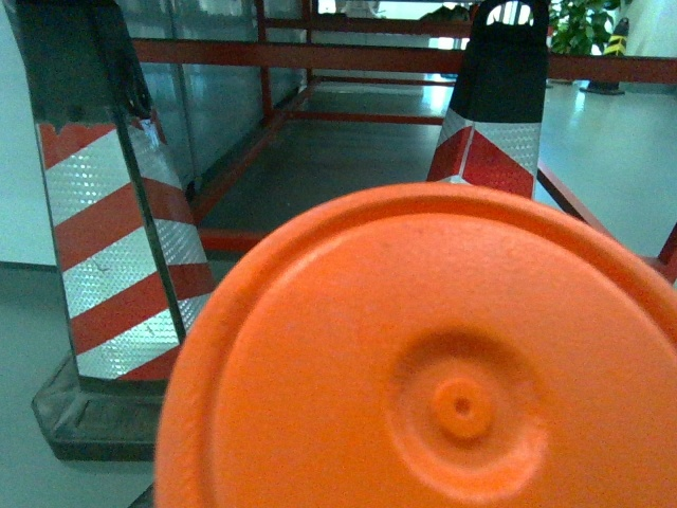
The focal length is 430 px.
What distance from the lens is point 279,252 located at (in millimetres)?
75

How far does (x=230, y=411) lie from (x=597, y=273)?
64 millimetres

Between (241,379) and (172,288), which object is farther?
(172,288)

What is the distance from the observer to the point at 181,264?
0.663 m

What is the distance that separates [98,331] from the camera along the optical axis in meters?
0.640

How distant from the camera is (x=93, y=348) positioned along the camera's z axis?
2.139 ft

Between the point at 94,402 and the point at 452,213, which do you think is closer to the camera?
the point at 452,213

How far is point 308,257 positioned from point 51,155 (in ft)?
1.997

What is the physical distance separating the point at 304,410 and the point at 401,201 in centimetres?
3.9

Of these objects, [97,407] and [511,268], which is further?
[97,407]

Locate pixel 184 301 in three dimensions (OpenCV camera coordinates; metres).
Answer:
(-0.255, 0.058, 0.667)

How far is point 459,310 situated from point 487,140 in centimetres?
54.8

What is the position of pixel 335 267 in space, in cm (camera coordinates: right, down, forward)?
(-0.2, 0.1, 7.3)

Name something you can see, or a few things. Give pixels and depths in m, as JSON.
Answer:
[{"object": "orange disc", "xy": [444, 370], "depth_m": 0.068}]

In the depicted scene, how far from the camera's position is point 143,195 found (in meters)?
0.574

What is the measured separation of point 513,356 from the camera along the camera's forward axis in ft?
0.222

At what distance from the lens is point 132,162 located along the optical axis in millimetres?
555

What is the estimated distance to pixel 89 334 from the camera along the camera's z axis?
64.2 cm
